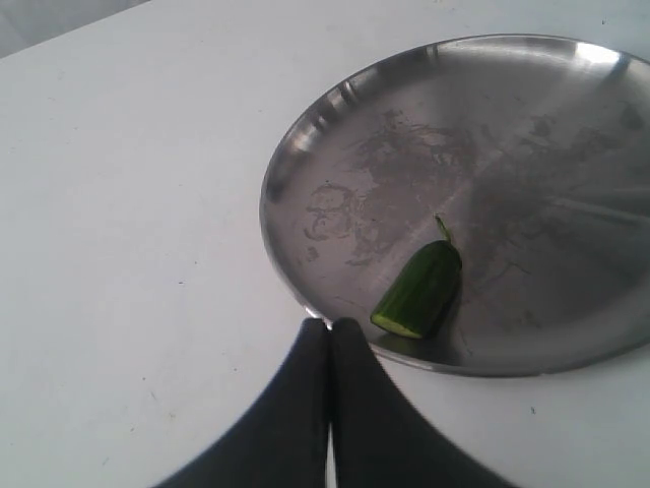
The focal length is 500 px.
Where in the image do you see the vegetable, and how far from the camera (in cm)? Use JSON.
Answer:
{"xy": [419, 291], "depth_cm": 20.8}

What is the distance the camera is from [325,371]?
9.1 cm

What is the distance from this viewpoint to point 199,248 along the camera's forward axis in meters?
0.31

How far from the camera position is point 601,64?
0.31m

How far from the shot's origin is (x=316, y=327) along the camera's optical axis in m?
0.11

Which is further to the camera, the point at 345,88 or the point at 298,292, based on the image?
the point at 345,88

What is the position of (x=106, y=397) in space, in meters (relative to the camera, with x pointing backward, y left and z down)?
(-0.253, 0.109, 0.088)

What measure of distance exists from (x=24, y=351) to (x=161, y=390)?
99 millimetres

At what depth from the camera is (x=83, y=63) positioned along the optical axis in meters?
0.56

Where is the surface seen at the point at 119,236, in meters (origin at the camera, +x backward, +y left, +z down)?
(-0.336, 0.136, 0.010)

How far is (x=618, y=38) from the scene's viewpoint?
0.34 m

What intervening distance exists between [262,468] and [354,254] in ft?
0.69

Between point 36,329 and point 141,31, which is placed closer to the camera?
point 36,329

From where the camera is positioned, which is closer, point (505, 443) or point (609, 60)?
point (505, 443)

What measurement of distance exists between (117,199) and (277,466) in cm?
33.9

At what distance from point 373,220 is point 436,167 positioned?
53 millimetres

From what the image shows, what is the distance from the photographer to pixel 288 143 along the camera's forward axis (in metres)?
0.32

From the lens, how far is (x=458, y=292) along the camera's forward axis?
0.764 ft
